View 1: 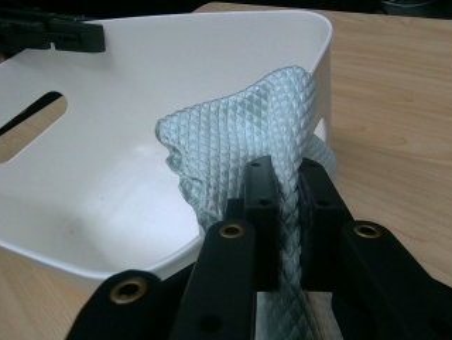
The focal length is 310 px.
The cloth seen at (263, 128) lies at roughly 11.2 cm from the camera.
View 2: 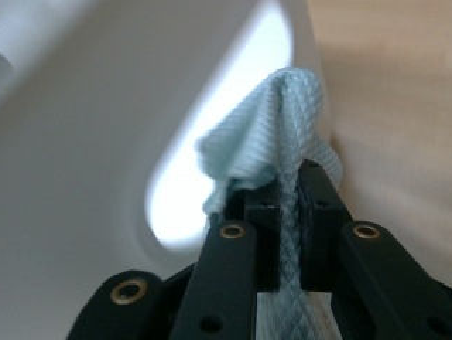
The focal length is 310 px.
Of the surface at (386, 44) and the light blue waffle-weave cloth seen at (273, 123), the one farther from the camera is the surface at (386, 44).
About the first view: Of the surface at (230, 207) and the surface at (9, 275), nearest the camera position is the surface at (230, 207).
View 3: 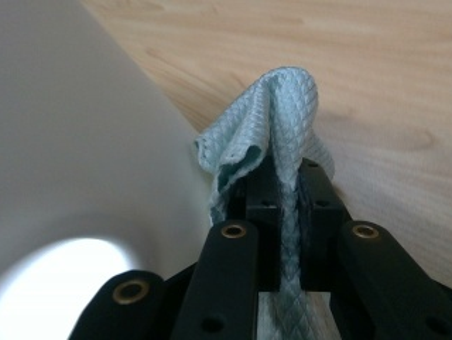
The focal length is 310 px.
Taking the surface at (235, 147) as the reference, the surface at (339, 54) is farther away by 8.8 cm.
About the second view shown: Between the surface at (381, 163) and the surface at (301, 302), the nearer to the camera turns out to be the surface at (301, 302).
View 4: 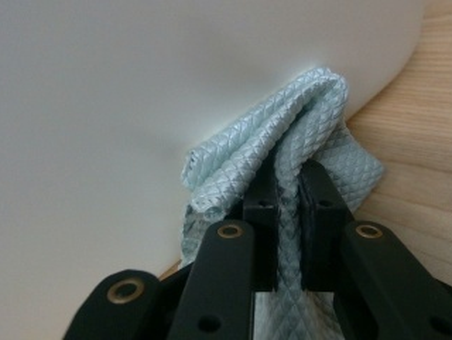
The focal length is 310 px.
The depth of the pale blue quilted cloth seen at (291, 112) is 9.3 cm.
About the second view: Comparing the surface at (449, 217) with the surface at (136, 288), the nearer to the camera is the surface at (136, 288).
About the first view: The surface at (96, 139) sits 33.9 cm from the camera.
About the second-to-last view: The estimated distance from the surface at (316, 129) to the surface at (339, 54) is 5.6 cm.
